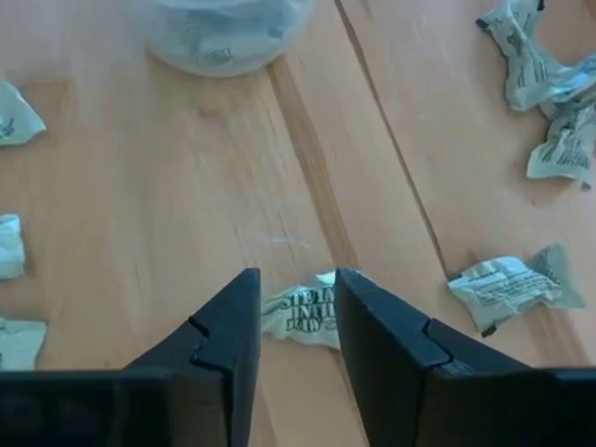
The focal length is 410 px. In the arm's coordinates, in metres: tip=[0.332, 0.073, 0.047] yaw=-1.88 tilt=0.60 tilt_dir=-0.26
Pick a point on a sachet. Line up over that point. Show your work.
Sachet: at (301, 309)
Where the gripper would land: (300, 299)
Offset right in the picture ≈ 0.000 m
Offset up in the picture ≈ -0.003 m
Picture right, in the arm's axes = (cos(yaw), sin(yaw)) = (cos(-1.88), sin(-1.88)) = (-0.304, -0.953)
Picture up, in the arm's axes = (-sin(yaw), cos(yaw)) = (0.953, -0.304)
Move = offset right × picture right + offset up × picture up = 0.000 × (-0.304, -0.953) + (-0.003) × (0.953, -0.304) = (-0.003, 0.001) m
New position = tip + move = (0.332, 0.073) + (-0.003, 0.001) = (0.329, 0.074) m
Distance to move = √((-0.003)² + 0.001²) = 0.003 m
Lined up before moving (within 0.02 m)? 0.003 < 0.02, so yes
